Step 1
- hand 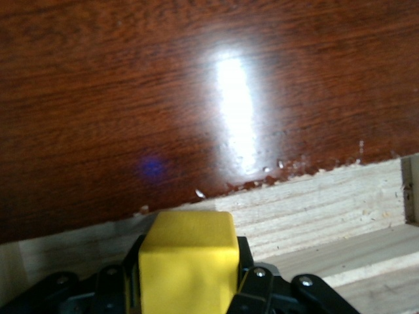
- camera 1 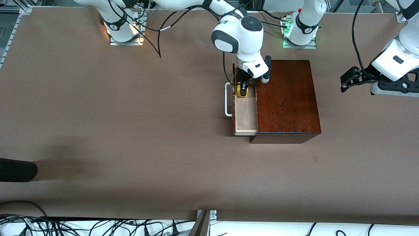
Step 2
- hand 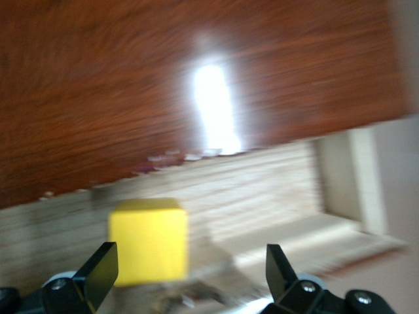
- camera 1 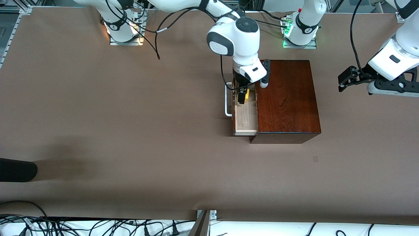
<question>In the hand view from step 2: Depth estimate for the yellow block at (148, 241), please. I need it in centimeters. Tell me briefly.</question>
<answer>The yellow block at (148, 241) appears at a camera distance of 15.8 cm.</answer>
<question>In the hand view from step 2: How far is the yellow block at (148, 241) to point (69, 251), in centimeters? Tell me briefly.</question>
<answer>distance from the yellow block at (148, 241) to point (69, 251) is roughly 9.5 cm</answer>
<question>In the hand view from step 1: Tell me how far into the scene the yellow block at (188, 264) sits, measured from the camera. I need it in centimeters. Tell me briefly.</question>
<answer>In camera coordinates, the yellow block at (188, 264) has a depth of 12.5 cm.</answer>
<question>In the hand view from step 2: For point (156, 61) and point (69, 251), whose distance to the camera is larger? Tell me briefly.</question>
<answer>Of the pair point (156, 61) and point (69, 251), the one farther out is point (69, 251).</answer>
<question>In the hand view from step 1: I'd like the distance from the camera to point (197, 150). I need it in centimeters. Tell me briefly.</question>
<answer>Point (197, 150) appears at a camera distance of 9.5 cm.</answer>
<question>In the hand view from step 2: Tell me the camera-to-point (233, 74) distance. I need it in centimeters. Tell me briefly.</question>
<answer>Seen from the camera, point (233, 74) lies at a depth of 14.5 cm.</answer>
